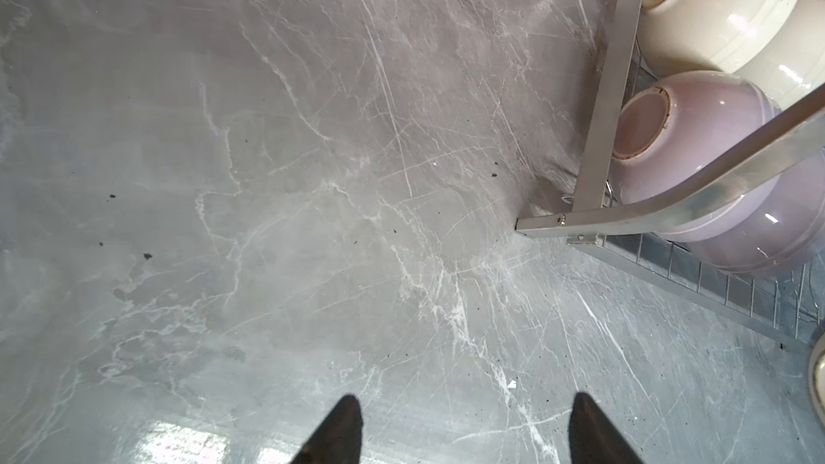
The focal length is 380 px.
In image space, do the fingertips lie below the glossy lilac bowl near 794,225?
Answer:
Yes.
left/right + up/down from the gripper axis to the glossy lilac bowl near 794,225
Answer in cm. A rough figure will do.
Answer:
It's 21 centimeters right and 3 centimeters down.
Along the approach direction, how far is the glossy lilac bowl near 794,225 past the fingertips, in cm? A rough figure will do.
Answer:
15 centimeters ahead.
